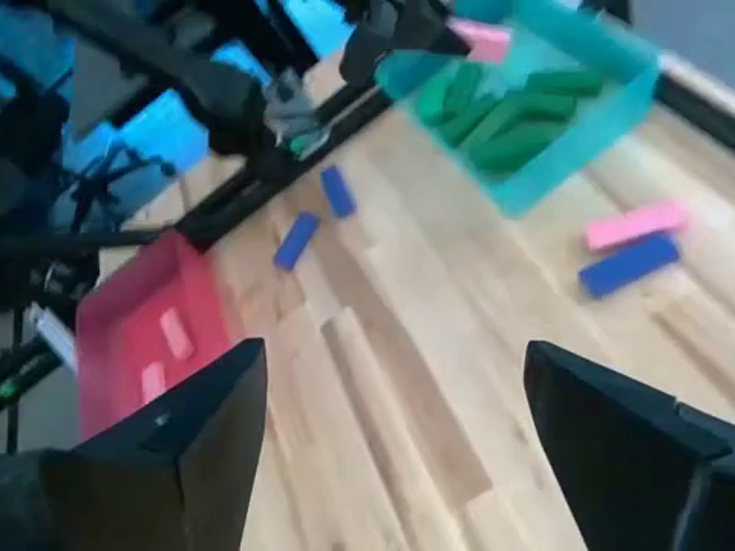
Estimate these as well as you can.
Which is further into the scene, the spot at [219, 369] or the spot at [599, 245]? the spot at [599, 245]
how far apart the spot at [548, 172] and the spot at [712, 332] around 19.0 cm
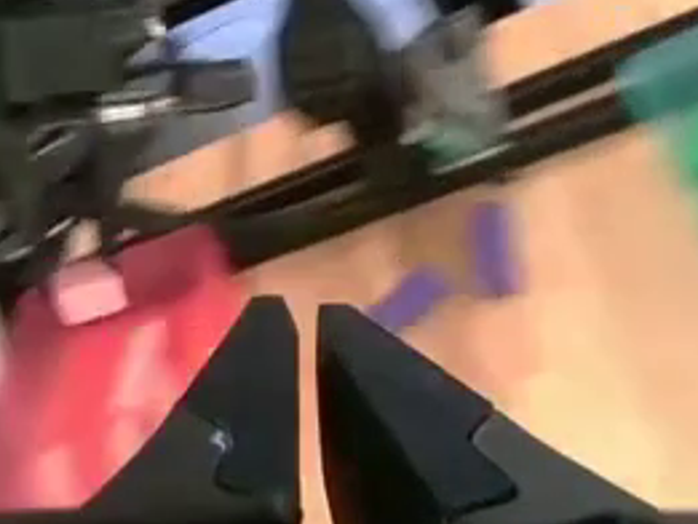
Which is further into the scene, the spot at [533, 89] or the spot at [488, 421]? the spot at [533, 89]
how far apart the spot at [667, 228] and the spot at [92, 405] around 44.8 cm
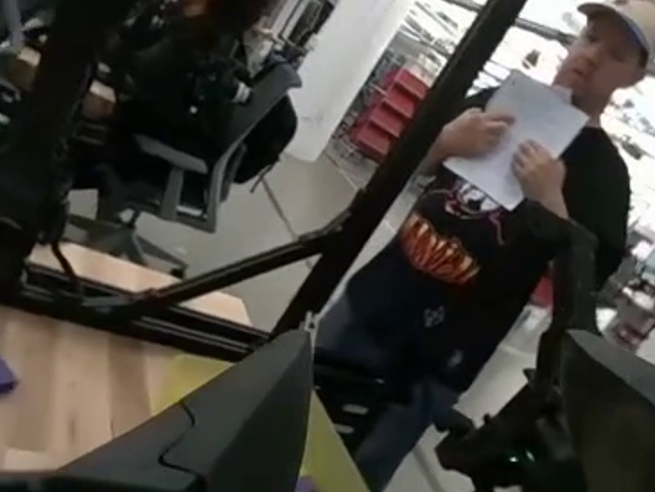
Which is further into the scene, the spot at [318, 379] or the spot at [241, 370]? the spot at [318, 379]
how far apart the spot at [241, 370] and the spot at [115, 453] around 2.4 cm
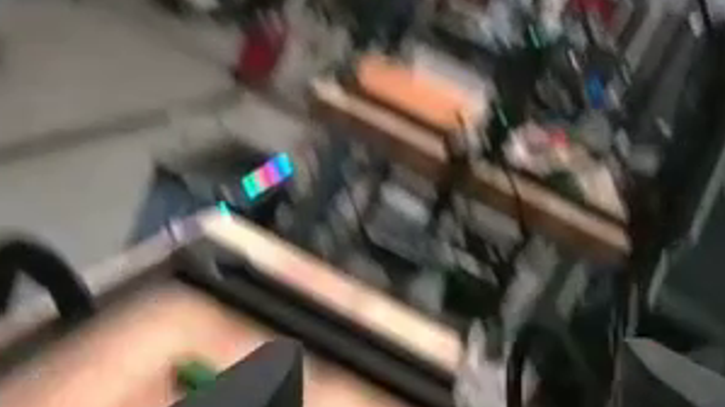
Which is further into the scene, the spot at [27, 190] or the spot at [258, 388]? the spot at [27, 190]
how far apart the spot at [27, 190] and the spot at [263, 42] around 227.3 cm
